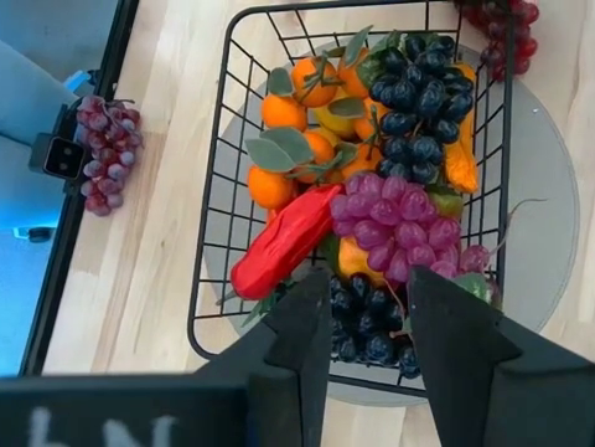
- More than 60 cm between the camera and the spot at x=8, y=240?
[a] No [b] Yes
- b
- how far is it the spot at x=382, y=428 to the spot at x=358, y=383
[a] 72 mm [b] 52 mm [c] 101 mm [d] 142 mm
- d
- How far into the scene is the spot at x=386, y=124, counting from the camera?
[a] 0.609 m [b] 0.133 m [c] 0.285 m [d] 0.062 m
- c
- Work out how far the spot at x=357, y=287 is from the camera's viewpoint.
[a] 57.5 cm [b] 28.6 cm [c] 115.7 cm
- b
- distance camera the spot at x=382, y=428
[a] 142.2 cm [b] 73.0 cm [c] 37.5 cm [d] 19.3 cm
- c
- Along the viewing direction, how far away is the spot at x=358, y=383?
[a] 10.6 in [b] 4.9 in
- a
